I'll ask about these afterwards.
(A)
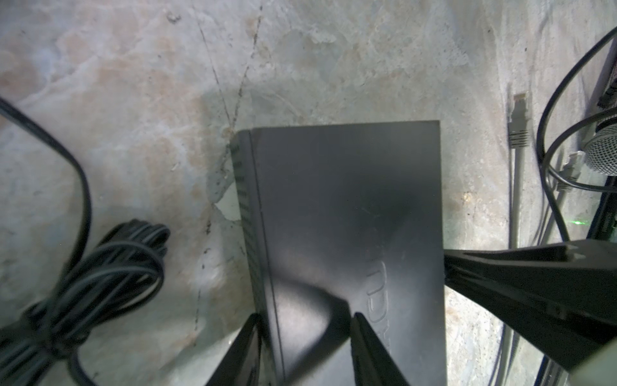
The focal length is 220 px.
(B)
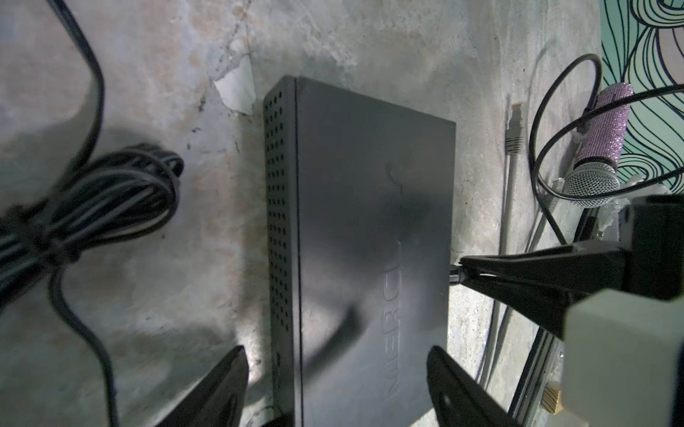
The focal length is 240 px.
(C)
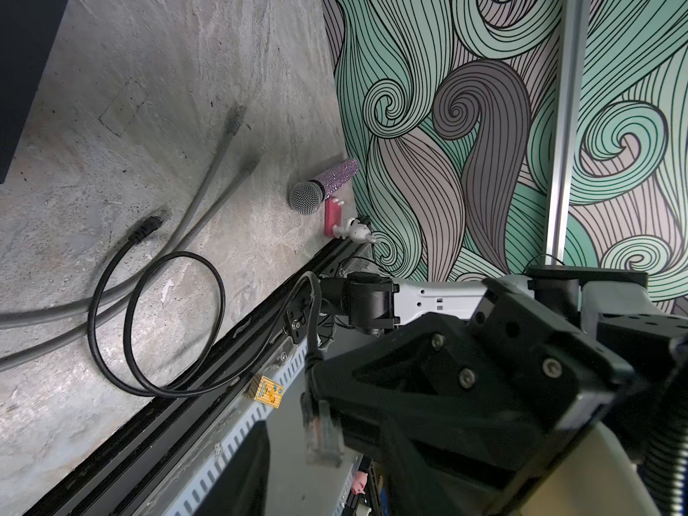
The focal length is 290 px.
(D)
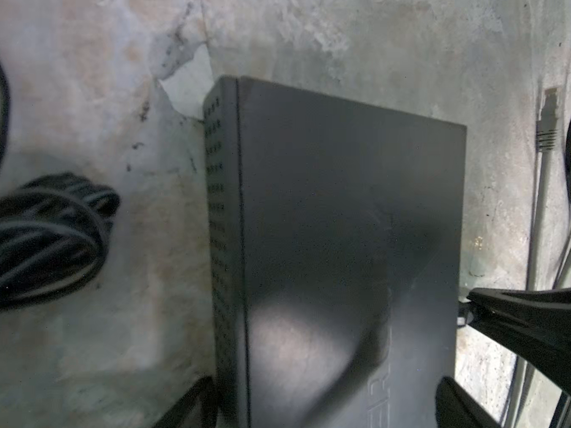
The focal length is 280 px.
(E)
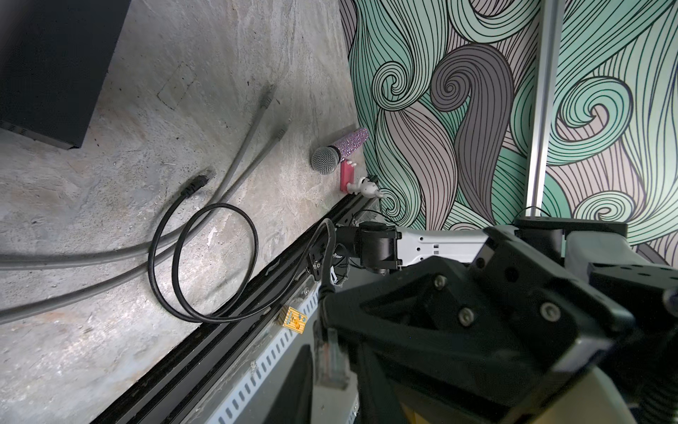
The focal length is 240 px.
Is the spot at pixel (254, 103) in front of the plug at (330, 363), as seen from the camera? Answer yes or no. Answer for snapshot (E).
No.
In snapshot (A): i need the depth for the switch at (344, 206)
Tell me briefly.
It's 8.7 centimetres away.
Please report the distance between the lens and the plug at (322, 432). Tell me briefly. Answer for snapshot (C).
9.9 centimetres.
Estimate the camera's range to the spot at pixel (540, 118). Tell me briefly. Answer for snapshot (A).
The camera is 21.8 centimetres from the spot at pixel (540, 118).
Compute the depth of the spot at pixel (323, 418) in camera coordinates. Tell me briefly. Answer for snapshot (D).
The camera is 8.7 centimetres from the spot at pixel (323, 418).
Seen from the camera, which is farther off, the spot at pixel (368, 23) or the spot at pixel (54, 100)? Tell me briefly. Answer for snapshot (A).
The spot at pixel (368, 23) is the more distant one.
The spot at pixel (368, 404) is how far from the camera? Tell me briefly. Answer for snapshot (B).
The depth is 11.1 centimetres.
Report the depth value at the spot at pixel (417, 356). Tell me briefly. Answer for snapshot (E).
It's 9.2 centimetres away.
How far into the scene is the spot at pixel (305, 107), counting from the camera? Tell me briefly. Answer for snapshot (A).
That's 10.6 centimetres.
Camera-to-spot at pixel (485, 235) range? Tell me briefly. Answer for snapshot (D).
Somewhere near 16.9 centimetres.
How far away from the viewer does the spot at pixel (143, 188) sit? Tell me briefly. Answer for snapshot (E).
That's 23.7 centimetres.
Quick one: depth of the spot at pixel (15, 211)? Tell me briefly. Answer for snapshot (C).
It's roughly 18.7 centimetres from the lens.
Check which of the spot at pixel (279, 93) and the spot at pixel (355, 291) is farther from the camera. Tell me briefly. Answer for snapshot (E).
The spot at pixel (279, 93).
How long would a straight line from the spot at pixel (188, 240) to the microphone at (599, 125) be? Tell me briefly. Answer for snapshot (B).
I get 51.9 centimetres.
